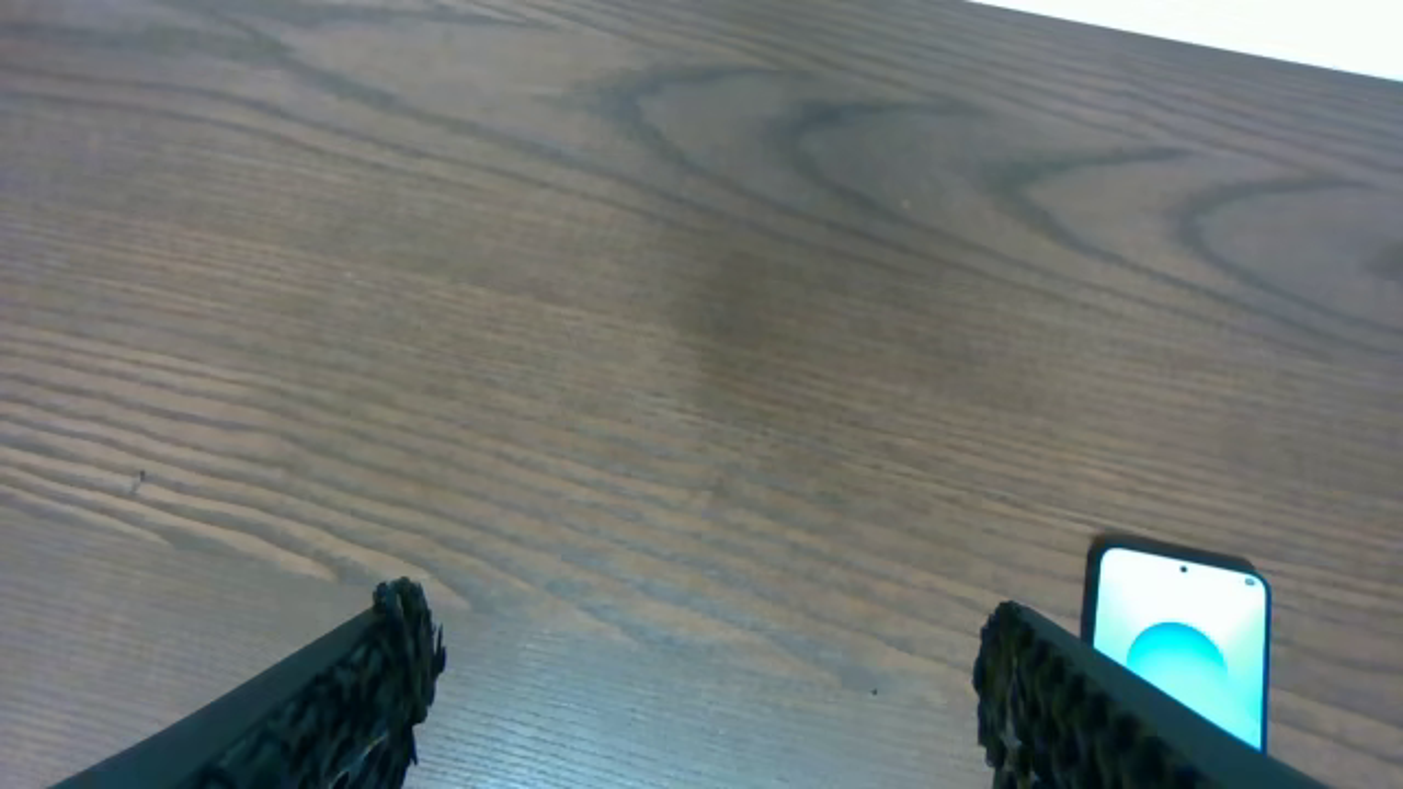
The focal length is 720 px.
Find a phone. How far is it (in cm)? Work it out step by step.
Position in the image: (1176, 603)
Endpoints: (1084, 632), (1267, 651)
Size in pixels = sqrt((1267 - 1084)^2 + (651 - 632)^2) = 184 px
True size ≈ 7.6 cm
Distance = focal length * true size / size in pixels = 720 * 7.6 / 184 = 29.7 cm
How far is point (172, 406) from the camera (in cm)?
32.0
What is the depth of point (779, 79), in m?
0.363
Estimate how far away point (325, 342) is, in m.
0.328
